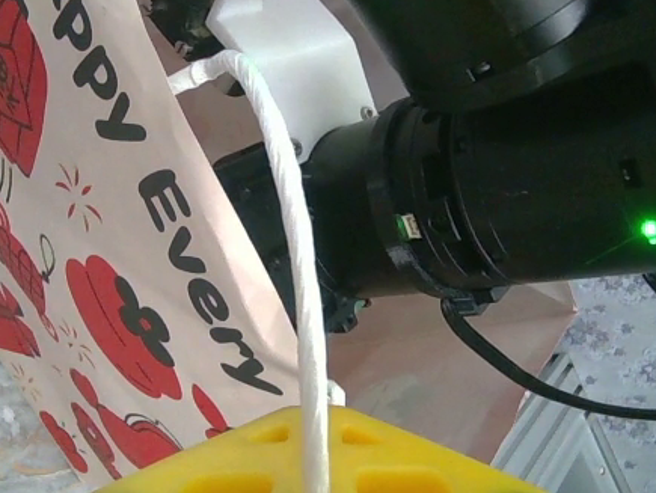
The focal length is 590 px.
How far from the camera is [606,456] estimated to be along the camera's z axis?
28.65 inches

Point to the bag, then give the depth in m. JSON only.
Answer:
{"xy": [39, 156], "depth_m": 0.170}

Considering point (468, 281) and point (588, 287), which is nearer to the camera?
point (468, 281)

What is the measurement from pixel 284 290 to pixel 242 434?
9.5 cm

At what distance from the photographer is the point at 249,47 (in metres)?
0.172

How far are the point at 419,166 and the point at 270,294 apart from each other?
0.050 m

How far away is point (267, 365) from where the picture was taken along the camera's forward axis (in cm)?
14.3

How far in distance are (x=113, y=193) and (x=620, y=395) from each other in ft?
2.341

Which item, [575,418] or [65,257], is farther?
[575,418]

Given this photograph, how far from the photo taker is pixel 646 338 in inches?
26.30

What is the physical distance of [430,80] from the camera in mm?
120

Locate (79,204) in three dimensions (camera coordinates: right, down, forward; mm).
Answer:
(-72, -12, 166)

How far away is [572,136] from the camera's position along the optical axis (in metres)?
0.124

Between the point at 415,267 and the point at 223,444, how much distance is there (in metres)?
0.093

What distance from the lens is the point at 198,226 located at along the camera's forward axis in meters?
0.135

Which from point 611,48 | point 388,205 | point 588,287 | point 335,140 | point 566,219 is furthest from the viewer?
point 588,287

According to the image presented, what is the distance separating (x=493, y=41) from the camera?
10.6 centimetres

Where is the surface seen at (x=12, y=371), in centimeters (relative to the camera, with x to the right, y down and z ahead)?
(-17.3, 6.9, 31.9)
